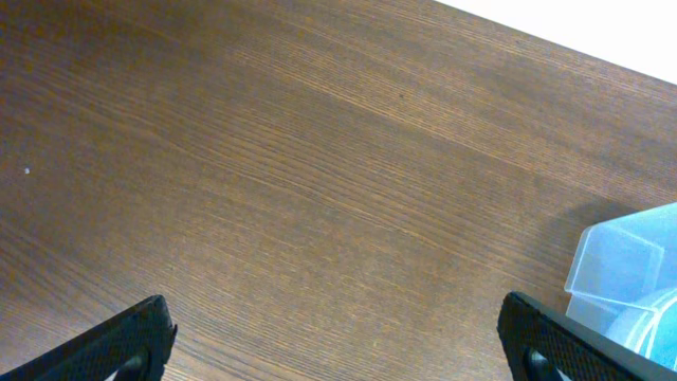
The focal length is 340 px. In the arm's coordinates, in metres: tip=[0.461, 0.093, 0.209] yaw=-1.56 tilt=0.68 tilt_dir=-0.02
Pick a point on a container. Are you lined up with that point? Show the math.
Container: at (621, 280)
Spot straight below the gripper: (332, 284)
Error right in the picture ≈ 0.260 m
Error up in the picture ≈ 0.003 m
Picture right, in the arm's axes = (cos(yaw), sin(yaw)) = (cos(-1.56), sin(-1.56)) = (0.011, -1.000)
Picture up, in the arm's axes = (-sin(yaw), cos(yaw)) = (1.000, 0.011)
Move = error right * picture right + error up * picture up = 0.260 * (0.011, -1.000) + 0.003 * (1.000, 0.011) = (0.006, -0.260) m
Target = tip + move = (0.461, 0.093) + (0.006, -0.260) = (0.467, -0.167) m
Distance to move = sqrt(0.006^2 + (-0.260)^2) = 0.260 m
Lined up (within 0.02 m)? 0.260 >= 0.02, so no
